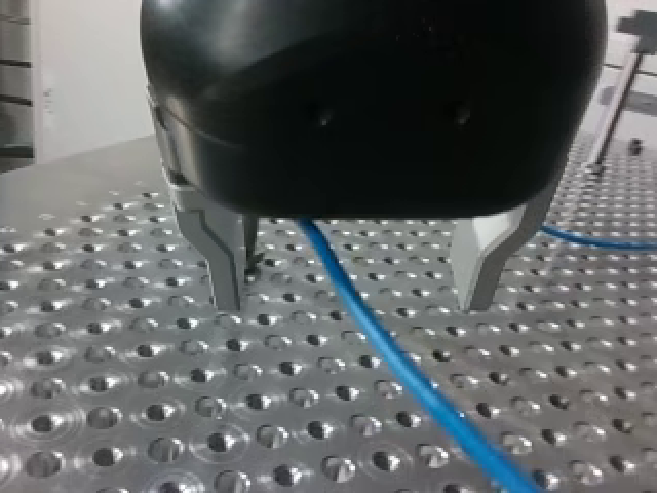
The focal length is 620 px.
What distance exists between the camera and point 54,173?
12.01 inches

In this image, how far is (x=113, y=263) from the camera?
236 millimetres

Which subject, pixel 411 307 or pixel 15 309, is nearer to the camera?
pixel 15 309

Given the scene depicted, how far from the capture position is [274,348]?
205mm

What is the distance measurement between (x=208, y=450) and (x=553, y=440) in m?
0.103

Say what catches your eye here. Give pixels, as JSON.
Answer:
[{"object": "blue cable", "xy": [397, 360]}]

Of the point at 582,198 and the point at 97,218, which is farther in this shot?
the point at 582,198

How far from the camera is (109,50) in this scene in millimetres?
1396

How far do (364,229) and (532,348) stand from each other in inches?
4.13

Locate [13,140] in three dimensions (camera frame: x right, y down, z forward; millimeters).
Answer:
(-970, -325, 1903)

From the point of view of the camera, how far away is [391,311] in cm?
24.1

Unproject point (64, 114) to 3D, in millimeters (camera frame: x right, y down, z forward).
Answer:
(-642, -322, 1512)

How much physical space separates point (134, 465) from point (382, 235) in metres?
0.183

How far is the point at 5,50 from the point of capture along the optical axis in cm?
179.5

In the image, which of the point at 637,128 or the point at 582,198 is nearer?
the point at 582,198

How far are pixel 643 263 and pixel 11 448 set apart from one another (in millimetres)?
307

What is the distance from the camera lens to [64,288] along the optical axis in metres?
0.214

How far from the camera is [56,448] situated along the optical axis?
0.494 ft
